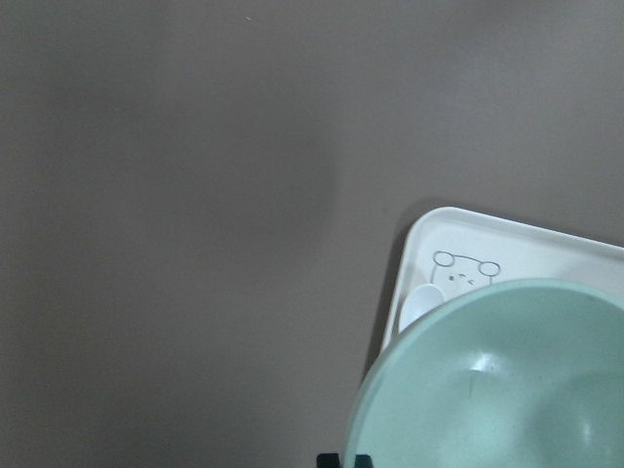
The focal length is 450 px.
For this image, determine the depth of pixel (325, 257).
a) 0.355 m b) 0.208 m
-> a) 0.355 m
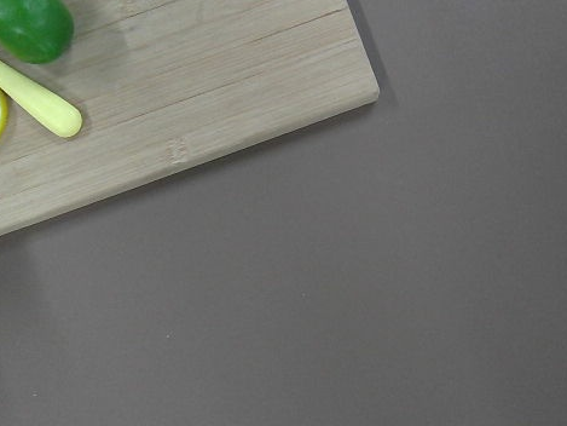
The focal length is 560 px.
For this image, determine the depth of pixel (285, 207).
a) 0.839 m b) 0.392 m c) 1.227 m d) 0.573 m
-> b) 0.392 m
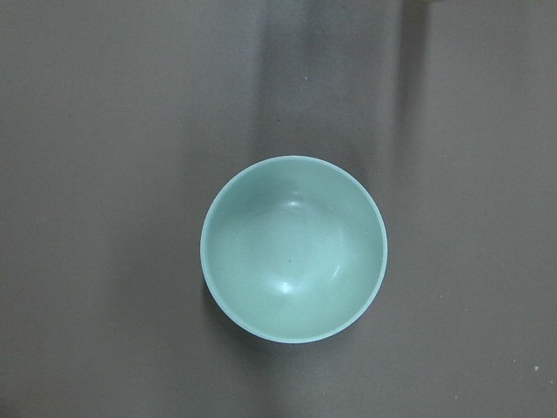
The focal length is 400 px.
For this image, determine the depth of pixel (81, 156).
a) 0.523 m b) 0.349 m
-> b) 0.349 m
